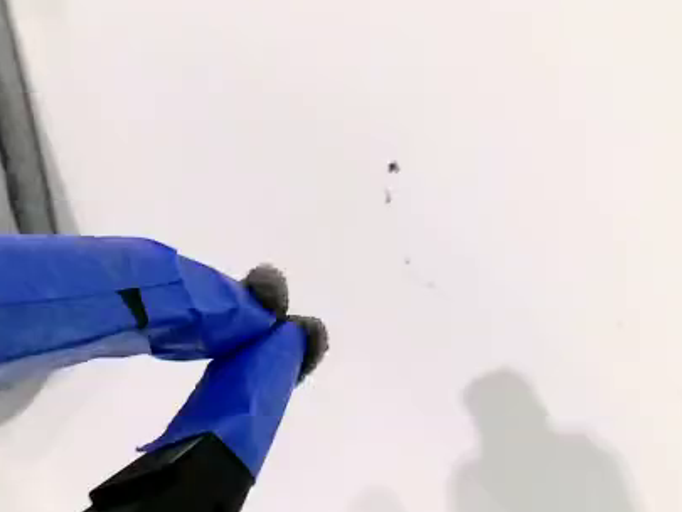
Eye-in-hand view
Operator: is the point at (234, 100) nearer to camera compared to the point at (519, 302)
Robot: No.
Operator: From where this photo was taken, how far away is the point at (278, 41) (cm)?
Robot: 25.1cm.
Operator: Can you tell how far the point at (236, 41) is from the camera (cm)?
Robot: 26.0cm.
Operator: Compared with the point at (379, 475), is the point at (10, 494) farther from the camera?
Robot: Yes.
